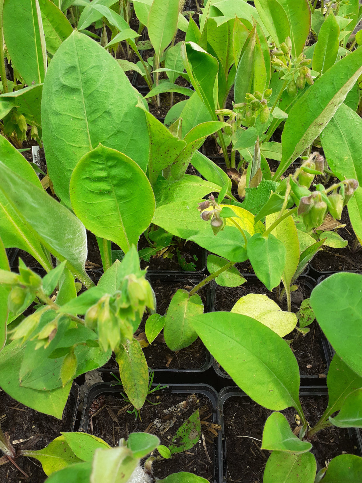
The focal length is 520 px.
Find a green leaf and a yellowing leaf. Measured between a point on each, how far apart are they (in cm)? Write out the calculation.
Green leaf: at (88, 110), depth: about 35.8 cm
Yellowing leaf: at (266, 313), depth: about 37.8 cm
Difference in the image plane: about 19.1 cm
Depth difference = 37.8 - 35.8 = 2.0 cm
Straight-line distance = sqrt(difference in the image plane^2 + depth difference^2) = sqrt(19.1^2 + 2.0^2) = 19.2 cm
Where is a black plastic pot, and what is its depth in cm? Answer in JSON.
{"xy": [323, 341], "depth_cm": 41.3}
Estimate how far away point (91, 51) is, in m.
0.35
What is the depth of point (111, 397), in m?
0.39
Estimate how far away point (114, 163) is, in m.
0.33
